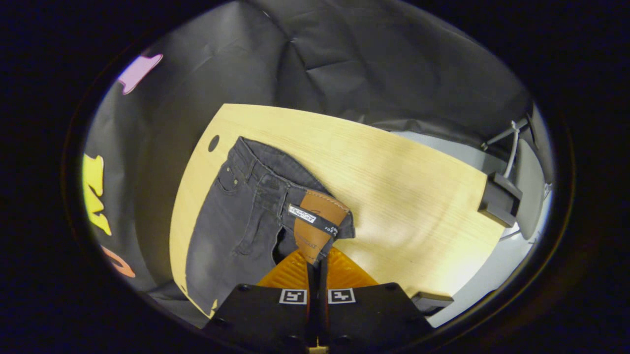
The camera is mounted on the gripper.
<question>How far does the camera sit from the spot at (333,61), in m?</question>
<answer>0.463m</answer>
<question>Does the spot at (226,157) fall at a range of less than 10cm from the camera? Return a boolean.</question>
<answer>false</answer>
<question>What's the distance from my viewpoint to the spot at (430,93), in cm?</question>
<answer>47.7cm</answer>
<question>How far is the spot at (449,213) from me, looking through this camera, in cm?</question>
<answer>12.2cm</answer>
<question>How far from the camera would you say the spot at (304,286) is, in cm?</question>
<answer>7.7cm</answer>
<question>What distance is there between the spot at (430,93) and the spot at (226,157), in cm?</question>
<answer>84.7cm</answer>
